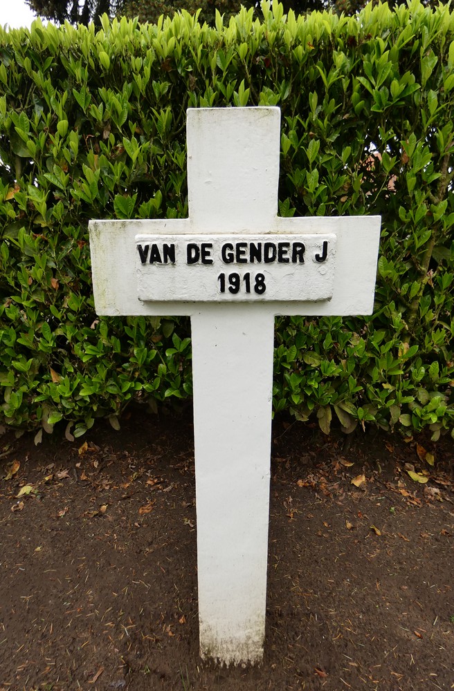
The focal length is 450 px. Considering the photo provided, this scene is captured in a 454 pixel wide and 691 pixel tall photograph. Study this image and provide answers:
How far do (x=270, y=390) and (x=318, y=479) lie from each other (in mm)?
1739

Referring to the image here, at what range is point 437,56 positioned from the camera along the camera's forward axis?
250 centimetres

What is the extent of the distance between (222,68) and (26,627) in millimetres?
3066

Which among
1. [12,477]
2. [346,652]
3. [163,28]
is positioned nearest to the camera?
[346,652]

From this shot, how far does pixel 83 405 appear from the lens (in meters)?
3.04

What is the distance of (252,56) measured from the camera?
8.20 ft

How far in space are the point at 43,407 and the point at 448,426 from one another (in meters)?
2.76

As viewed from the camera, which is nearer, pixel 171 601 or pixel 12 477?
pixel 171 601

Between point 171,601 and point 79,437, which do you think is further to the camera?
point 79,437

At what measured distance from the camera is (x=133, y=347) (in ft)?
9.65

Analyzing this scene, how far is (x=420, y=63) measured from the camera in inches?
97.7

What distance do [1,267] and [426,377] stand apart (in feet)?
9.32

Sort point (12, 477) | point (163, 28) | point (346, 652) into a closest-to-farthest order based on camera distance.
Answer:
point (346, 652), point (163, 28), point (12, 477)

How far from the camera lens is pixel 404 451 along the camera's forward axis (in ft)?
10.6

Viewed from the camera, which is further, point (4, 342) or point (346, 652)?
point (4, 342)

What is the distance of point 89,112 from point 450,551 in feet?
10.9

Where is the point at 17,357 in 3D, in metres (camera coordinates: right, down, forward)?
(-1.38, 0.08, 2.96)

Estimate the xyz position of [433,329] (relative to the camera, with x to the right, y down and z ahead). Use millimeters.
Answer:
(1315, -99, 2859)

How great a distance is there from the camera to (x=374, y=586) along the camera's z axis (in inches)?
93.9

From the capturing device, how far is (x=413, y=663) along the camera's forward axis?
199 centimetres

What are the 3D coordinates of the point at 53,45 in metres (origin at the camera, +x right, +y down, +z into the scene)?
(-0.99, -1.72, 2.57)

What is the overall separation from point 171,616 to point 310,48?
3.05 meters

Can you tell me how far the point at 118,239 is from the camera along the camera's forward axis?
5.04ft
